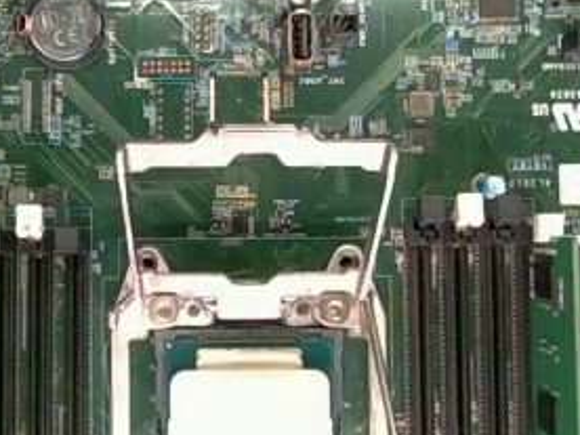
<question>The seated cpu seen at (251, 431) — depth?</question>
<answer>approx. 22 centimetres</answer>
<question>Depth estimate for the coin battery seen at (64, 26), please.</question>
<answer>approx. 22 centimetres</answer>
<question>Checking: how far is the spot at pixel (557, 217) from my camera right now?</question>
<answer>approx. 22 centimetres</answer>
